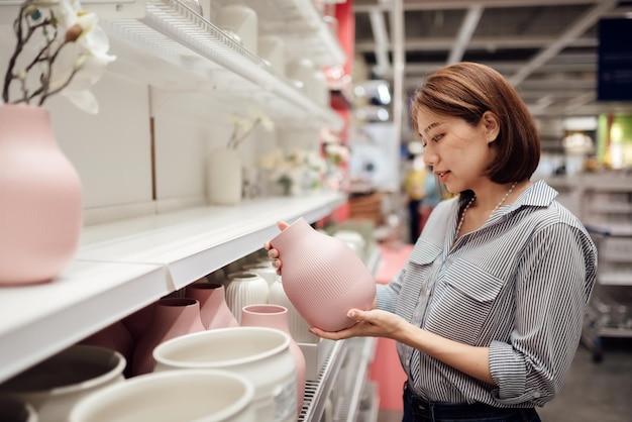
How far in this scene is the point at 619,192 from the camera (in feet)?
18.1

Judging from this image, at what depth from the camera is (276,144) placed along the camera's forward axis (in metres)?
4.01

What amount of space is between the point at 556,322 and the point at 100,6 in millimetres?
1154

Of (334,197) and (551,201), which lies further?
(334,197)

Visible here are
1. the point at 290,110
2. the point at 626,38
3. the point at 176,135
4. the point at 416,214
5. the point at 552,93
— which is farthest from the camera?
the point at 552,93

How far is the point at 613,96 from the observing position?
625cm

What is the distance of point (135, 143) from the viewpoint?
1.90 meters

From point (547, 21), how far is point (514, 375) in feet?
31.6

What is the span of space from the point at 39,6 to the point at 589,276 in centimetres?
132

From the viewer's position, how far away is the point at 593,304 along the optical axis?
5562 millimetres

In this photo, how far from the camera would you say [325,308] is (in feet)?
4.31

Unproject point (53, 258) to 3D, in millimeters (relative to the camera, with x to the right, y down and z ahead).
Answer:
(-351, 64, 755)

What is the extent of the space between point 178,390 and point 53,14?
0.56 meters

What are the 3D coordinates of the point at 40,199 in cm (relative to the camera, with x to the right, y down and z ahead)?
(-36, -1, 73)

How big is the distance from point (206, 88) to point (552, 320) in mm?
1280

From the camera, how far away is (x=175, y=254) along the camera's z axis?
1.02 meters

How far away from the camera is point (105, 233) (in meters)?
1.37

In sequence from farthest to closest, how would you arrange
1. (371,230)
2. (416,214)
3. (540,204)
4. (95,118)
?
(416,214) → (371,230) → (95,118) → (540,204)

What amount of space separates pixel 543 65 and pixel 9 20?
12.3 metres

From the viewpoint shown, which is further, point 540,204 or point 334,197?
point 334,197

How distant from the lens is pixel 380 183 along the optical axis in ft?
39.9

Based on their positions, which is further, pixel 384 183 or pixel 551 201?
pixel 384 183

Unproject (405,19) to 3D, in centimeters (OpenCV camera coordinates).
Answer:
(155, -332, 982)
